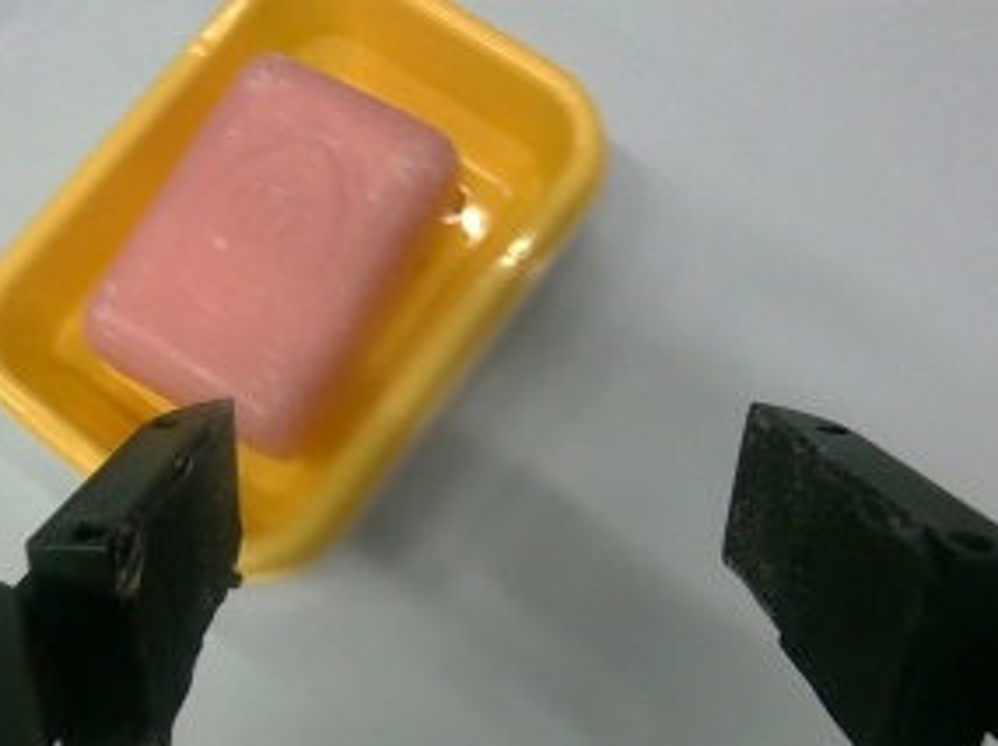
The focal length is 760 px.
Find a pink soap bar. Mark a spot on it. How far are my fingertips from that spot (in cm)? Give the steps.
Where the fingertips would meet: pixel (468, 464), depth ≈ 11.2 cm
Pink soap bar: pixel (302, 197), depth ≈ 15.5 cm
Forward = object depth - fingertip depth = 15.5 - 11.2 = 4.3 cm
Right of the fingertips ≈ -3.0 cm
Down from the fingertips ≈ -5.2 cm
Straight-line distance = √(forward² + right² + down²) = √(4.3² + (-3.0)² + (-5.2)²) = 7.4 cm
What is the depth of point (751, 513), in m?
0.097
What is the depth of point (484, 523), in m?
0.181
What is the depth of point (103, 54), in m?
0.214
